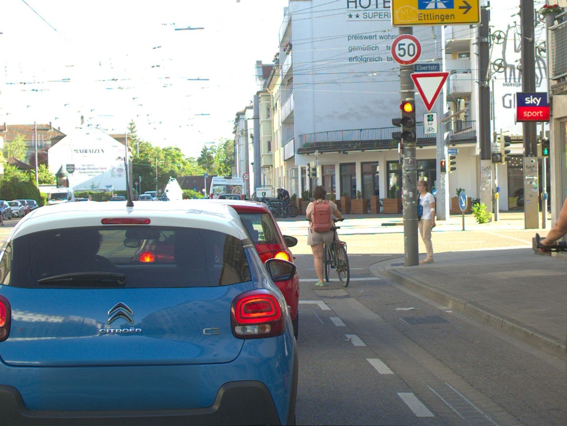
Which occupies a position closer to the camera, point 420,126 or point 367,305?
point 367,305

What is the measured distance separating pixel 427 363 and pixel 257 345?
5.66m

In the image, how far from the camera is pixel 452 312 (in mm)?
15407

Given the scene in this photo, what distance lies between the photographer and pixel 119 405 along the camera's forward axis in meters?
5.52

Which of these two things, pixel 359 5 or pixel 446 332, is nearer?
pixel 446 332

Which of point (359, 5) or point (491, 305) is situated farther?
point (359, 5)

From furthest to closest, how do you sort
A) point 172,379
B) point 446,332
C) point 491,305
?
point 491,305 → point 446,332 → point 172,379

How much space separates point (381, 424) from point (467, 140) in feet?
185

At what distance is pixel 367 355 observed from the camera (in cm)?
1171

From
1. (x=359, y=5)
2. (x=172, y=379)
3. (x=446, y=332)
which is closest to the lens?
(x=172, y=379)

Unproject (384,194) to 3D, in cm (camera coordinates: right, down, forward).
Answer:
(558, -103, 6688)

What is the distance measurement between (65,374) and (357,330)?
8493 mm

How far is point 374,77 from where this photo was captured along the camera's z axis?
2912 inches

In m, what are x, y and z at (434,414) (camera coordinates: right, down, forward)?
(1.06, 1.40, 8.51)

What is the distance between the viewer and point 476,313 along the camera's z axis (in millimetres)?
14844

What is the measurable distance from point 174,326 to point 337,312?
34.4ft

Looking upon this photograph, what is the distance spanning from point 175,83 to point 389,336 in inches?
1312

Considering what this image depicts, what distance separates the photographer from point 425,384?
390 inches

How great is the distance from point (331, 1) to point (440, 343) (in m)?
63.0

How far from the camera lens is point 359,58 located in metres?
73.9

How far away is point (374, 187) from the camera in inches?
2840

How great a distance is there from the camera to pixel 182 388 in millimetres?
5516

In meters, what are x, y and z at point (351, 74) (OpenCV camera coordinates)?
(4.14, -8.40, 73.85)
